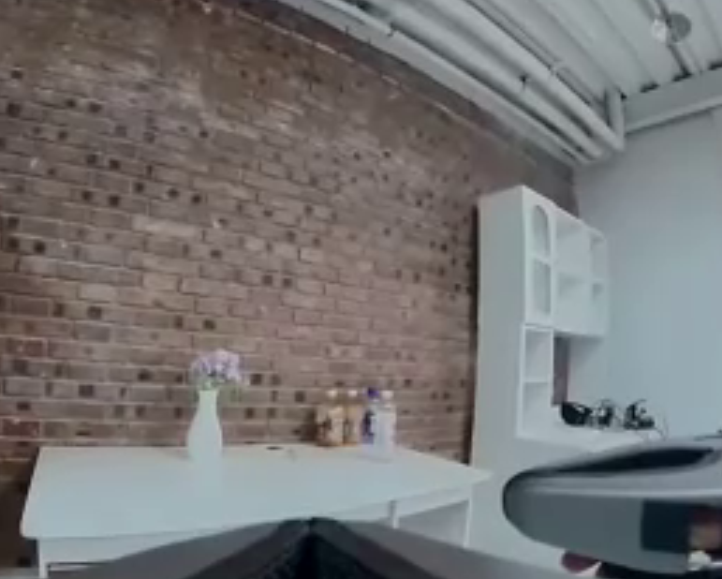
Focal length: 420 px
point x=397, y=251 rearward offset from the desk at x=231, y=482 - 92 centimeters
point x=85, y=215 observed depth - 113 centimeters
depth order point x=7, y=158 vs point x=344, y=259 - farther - Point x=344, y=259
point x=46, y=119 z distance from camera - 107 centimeters
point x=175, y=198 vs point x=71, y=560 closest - Point x=71, y=560
